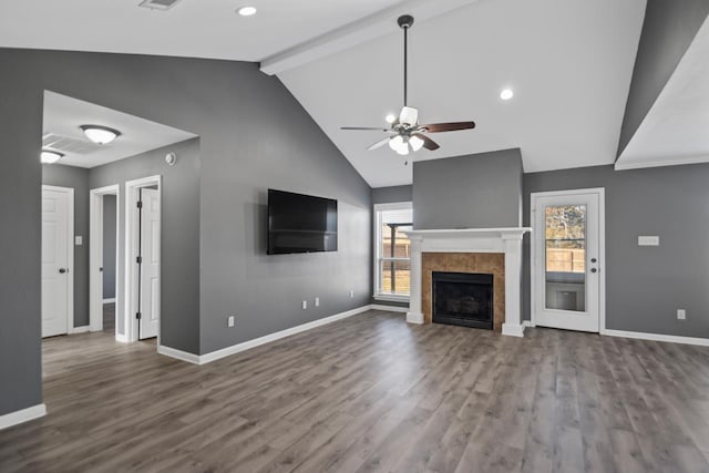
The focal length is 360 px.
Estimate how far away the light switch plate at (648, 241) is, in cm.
509.0
